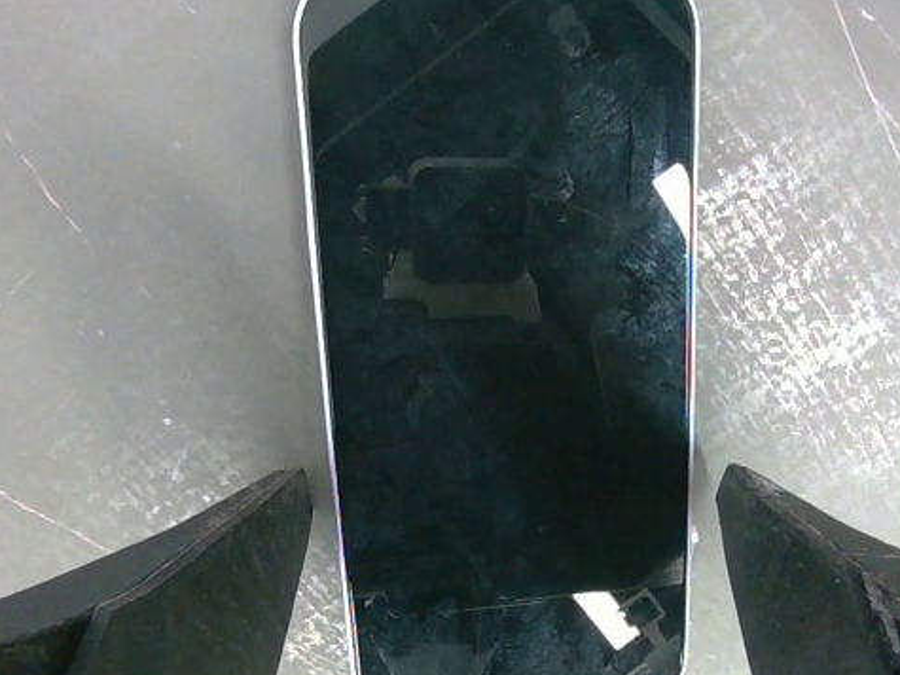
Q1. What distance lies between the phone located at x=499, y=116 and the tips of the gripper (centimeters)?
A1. 7.1

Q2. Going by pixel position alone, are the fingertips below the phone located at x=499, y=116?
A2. yes

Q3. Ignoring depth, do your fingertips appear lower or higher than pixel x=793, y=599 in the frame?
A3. higher

